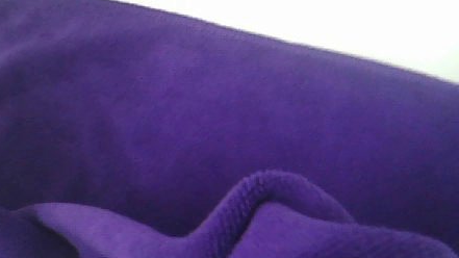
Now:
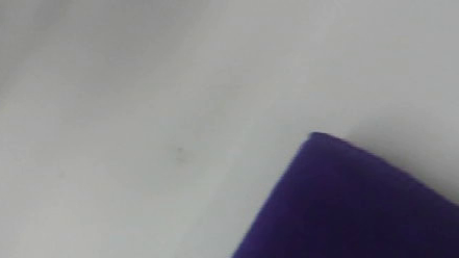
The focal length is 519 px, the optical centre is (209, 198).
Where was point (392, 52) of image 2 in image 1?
out of view
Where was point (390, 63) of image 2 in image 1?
out of view
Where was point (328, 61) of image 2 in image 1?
out of view
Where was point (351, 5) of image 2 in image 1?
out of view
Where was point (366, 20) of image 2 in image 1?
out of view
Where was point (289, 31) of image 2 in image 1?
out of view
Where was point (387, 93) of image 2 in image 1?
out of view
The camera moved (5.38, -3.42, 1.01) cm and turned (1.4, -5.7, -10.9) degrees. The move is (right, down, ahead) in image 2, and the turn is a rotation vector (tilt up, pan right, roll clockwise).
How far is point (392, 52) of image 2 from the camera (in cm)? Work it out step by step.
In image 1: out of view, so can't triangulate
Depth by eye ≈ 20.1 cm
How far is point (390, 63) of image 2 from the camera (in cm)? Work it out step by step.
In image 1: out of view, so can't triangulate
Depth by eye ≈ 20.0 cm
